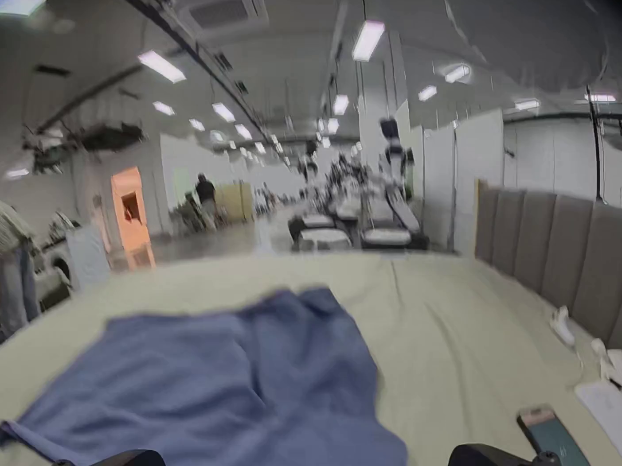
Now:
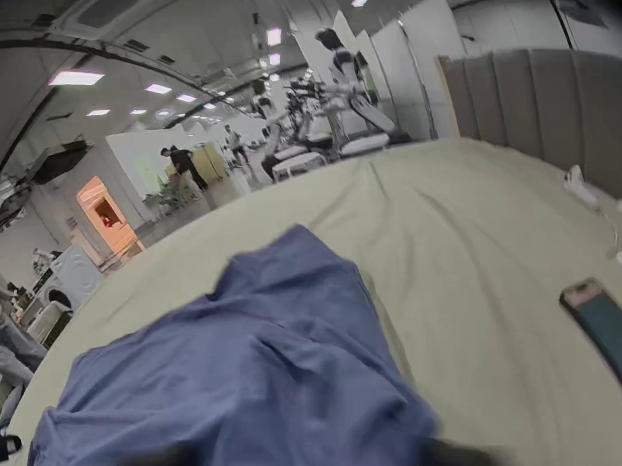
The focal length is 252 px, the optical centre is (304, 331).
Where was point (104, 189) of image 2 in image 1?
[139, 183]
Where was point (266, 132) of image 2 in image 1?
[302, 194]
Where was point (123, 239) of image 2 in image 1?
[136, 239]
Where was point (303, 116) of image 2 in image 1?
[340, 190]
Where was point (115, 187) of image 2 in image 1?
[149, 185]
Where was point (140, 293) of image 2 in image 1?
[158, 308]
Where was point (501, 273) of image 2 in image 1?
[475, 391]
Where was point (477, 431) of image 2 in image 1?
out of view
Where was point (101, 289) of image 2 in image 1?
[112, 282]
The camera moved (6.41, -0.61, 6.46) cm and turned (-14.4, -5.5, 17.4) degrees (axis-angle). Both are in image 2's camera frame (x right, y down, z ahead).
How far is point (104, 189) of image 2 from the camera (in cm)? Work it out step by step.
In image 1: (139, 183)
Lens distortion: too large to triangulate
Depth by eye ≈ 492.8 cm
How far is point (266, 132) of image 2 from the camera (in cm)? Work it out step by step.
In image 1: (302, 194)
Lens distortion: too large to triangulate
Depth by eye ≈ 297.3 cm
